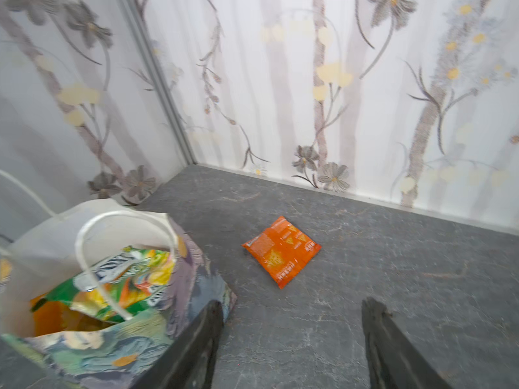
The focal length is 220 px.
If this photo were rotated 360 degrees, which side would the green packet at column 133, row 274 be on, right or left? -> left
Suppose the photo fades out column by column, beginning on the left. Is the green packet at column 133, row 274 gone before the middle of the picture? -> yes
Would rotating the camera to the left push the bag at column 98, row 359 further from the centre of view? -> no
